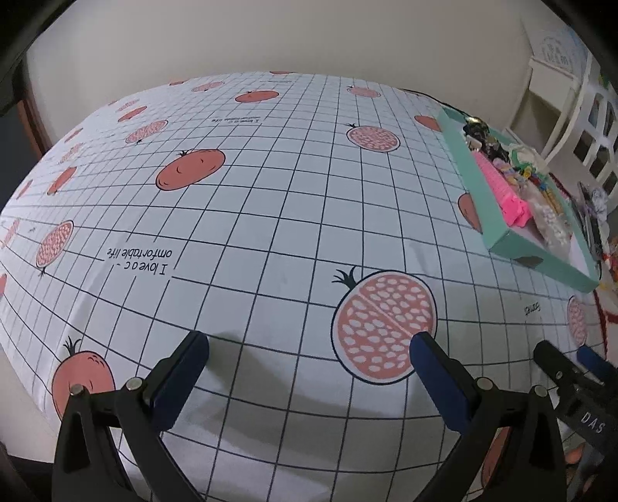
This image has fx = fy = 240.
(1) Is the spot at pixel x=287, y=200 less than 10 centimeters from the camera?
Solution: no
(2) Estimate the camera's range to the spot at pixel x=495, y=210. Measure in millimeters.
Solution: 150 millimeters
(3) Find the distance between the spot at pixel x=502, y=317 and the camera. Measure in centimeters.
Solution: 12.8 centimeters
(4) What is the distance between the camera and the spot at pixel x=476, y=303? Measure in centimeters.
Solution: 13.4 centimeters
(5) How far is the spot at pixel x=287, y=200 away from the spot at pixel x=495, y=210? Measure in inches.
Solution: 6.9 inches
